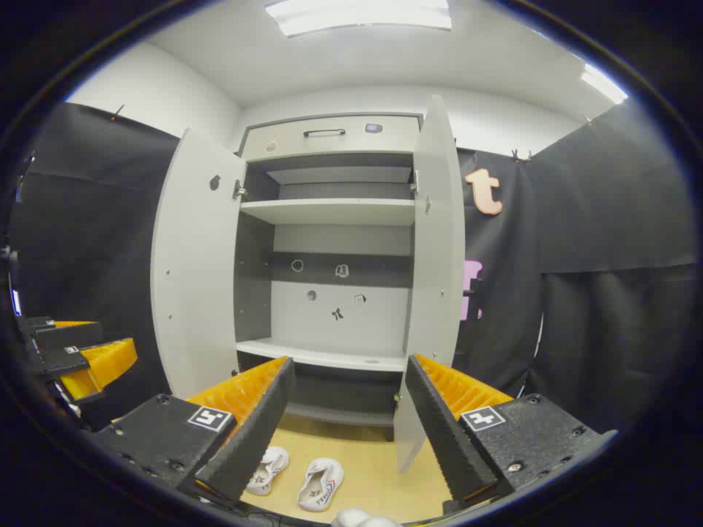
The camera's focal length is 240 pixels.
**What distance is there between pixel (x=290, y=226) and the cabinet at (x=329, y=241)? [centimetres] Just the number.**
16.6

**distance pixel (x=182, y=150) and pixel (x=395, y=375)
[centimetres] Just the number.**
96.2

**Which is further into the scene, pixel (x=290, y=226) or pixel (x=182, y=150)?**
pixel (x=290, y=226)

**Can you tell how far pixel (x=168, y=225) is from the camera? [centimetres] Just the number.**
33.7

